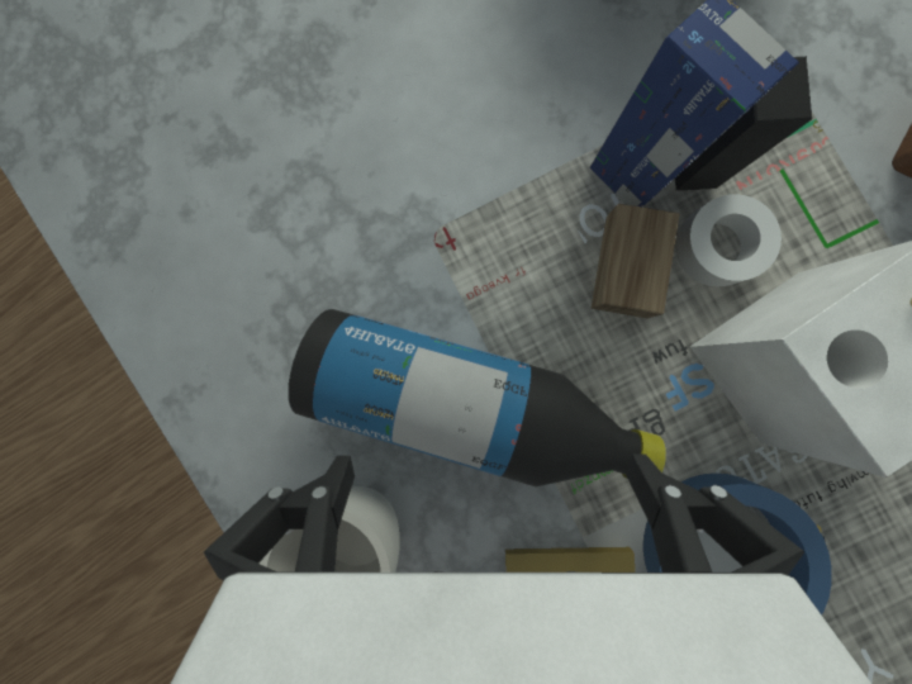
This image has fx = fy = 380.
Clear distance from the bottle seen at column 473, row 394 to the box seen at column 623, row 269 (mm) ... 54
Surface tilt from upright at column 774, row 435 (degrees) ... 0
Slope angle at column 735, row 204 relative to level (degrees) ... 0
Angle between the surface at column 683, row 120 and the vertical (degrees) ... 0
